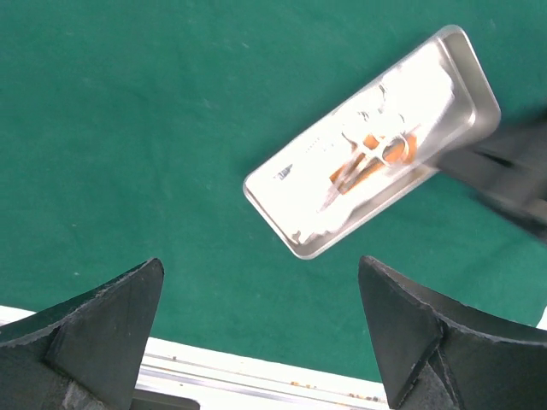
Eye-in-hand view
nearer item, the spot at pixel (x=501, y=249) vs the spot at pixel (x=390, y=368): the spot at pixel (x=390, y=368)
range the spot at pixel (x=273, y=21) to the spot at pixel (x=174, y=137): 11.7 cm
closest between the spot at pixel (x=273, y=21) and the spot at pixel (x=430, y=158): the spot at pixel (x=273, y=21)
the spot at pixel (x=509, y=104) depth estimate: 28.7 cm
the spot at pixel (x=474, y=43) depth (from camera): 26.8 cm
